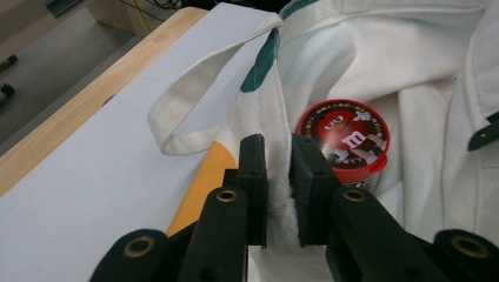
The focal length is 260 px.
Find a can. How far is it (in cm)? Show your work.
Location: (341, 123)
Edge pixels: (319, 103), (380, 170)
Apparent size = sqrt((380 - 319)**2 + (170 - 103)**2) = 91 px
Actual size ~ 6.6 cm
Depth = focal length * actual size / apparent size = 260 * 6.6 / 91 = 18.9 cm
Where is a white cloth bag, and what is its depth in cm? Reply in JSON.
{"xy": [396, 55], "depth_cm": 24.5}
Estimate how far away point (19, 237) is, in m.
0.260
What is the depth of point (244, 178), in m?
0.078
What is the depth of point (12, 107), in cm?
135.9
